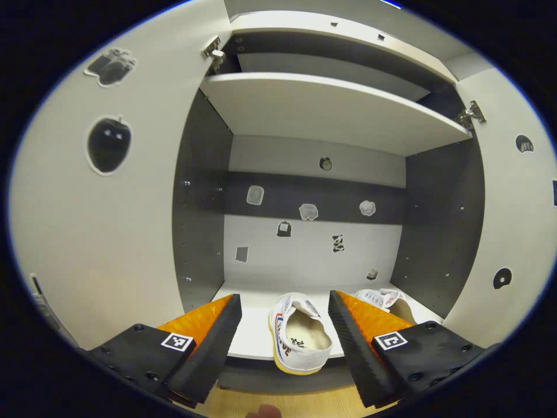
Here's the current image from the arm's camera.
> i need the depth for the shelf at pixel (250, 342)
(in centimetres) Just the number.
22.8
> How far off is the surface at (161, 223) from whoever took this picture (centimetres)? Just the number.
15.5
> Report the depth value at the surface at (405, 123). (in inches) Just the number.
9.4
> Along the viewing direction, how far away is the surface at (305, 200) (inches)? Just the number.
17.1
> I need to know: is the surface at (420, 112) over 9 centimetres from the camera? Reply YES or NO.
YES
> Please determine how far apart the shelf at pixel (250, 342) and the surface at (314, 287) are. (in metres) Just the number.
0.273
